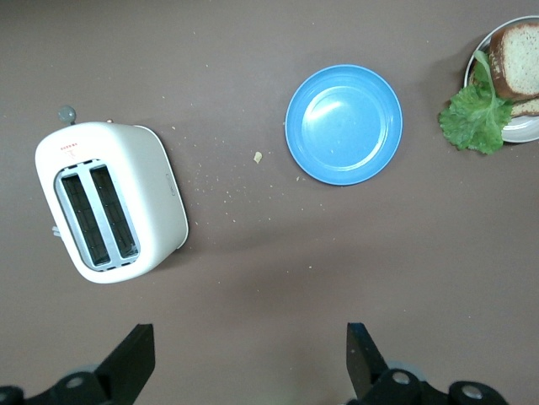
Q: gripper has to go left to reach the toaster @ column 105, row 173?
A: yes
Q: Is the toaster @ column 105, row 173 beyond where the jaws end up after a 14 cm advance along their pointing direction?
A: yes
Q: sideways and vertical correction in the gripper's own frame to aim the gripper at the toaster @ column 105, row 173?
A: 22.7 cm to the left, 8.2 cm up
